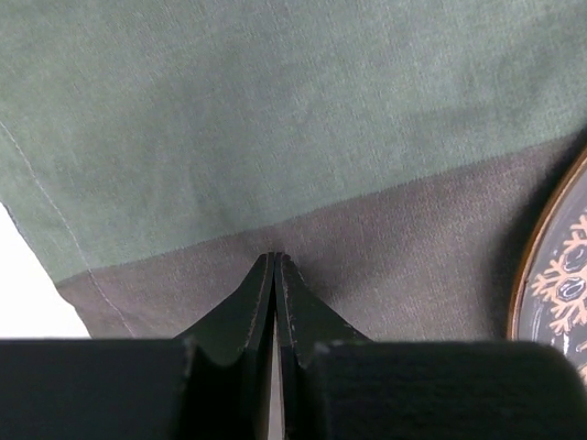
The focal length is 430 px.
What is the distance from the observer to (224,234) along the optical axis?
15.3 cm

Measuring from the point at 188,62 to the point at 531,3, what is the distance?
0.093 meters

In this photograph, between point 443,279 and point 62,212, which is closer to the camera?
point 443,279

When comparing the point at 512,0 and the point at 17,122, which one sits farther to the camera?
the point at 17,122

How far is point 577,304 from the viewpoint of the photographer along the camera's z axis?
12.6 cm

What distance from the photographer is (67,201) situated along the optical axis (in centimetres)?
16.2

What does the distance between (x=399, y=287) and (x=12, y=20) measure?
151mm

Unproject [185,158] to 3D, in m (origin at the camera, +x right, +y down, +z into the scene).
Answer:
(-0.036, -0.021, 0.144)

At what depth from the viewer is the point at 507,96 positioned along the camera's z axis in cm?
11.3

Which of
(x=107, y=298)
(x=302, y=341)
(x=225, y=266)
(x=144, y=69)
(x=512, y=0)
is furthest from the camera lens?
(x=107, y=298)

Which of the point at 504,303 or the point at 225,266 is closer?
the point at 504,303

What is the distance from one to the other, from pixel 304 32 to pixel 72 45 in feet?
0.245

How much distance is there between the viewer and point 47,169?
0.515 feet

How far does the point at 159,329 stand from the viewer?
0.182m

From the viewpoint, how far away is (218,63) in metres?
0.128

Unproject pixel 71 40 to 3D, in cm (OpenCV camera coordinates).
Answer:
(-7.0, -5.7, 13.2)

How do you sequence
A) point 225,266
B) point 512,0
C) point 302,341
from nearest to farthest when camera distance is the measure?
1. point 302,341
2. point 512,0
3. point 225,266

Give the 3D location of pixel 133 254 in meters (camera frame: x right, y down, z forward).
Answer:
(-0.062, 0.014, 0.167)

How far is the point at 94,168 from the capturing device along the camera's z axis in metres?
0.153

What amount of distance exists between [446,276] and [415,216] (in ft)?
0.075

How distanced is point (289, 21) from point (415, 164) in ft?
0.177

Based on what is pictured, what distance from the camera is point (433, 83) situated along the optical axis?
117 mm

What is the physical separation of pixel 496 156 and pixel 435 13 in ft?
0.135
